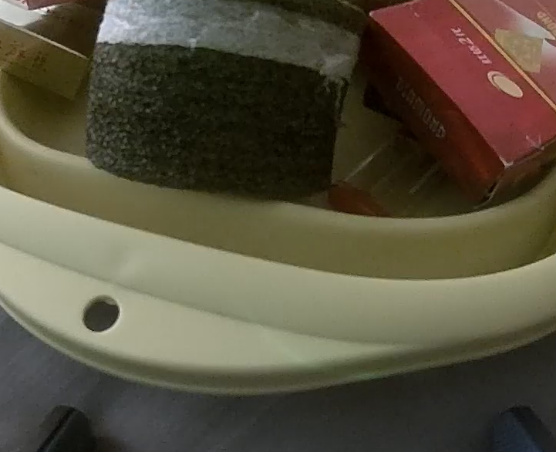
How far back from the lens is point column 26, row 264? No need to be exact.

It's roughly 0.08 m from the lens.

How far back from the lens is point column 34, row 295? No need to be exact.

It's roughly 0.08 m from the lens.

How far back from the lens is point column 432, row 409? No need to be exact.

It's roughly 0.12 m from the lens.

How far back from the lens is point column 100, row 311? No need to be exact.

It's roughly 0.08 m from the lens.

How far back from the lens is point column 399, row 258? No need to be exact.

It's roughly 0.09 m from the lens.

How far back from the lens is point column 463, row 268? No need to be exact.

It's roughly 0.10 m from the lens.

